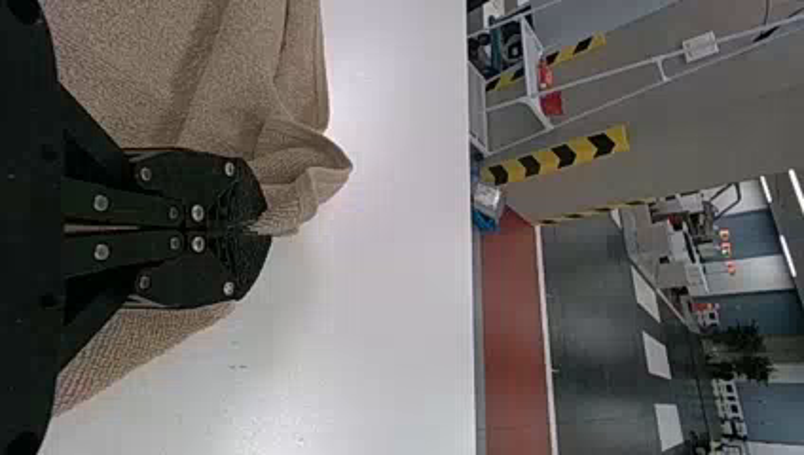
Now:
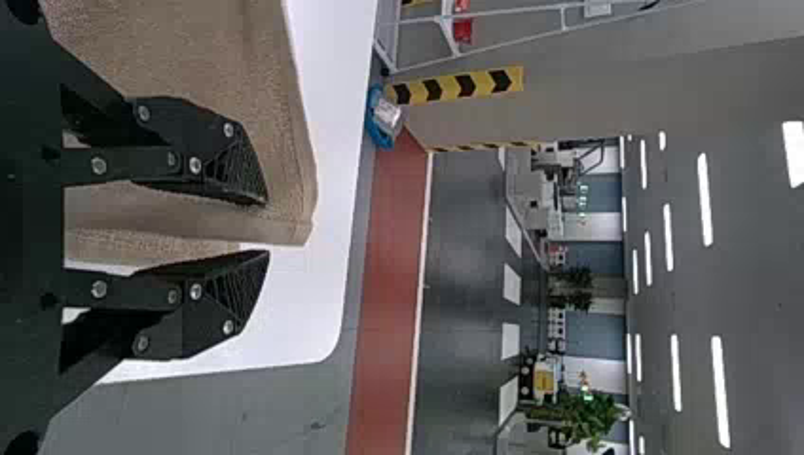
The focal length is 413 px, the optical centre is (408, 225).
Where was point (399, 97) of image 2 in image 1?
[496, 178]
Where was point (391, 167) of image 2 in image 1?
[498, 248]
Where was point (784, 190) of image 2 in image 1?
out of view
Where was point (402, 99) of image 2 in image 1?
[500, 179]
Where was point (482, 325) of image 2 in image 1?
[629, 409]
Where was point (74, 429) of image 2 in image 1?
out of view
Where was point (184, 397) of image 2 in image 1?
out of view
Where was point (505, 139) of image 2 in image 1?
[617, 200]
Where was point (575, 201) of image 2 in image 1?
[716, 249]
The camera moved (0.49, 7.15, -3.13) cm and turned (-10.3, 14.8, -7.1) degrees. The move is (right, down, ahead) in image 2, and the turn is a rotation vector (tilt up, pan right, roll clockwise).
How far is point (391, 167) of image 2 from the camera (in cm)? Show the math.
In image 1: (498, 248)
Lens distortion: small
Corrected for the turn = (498, 248) rotated by (10.3, -14.8, 7.1) degrees = (391, 178)
Disparity in y = 178 - 167 = 11 px
Pixels from centre = 178 - 225 = -47 px
Depth = (focal length · move down - pixels from centre · move ahead) / disparity = (413 · 7.15 - (-47) · (-3.13)) / 11 = (2952.95 - 147.11) / 11 = 2805.84 / 11 = 255.1 cm
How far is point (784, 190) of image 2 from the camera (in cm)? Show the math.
In image 1: out of view, so can't triangulate
Depth by eye ≈ 346.7 cm
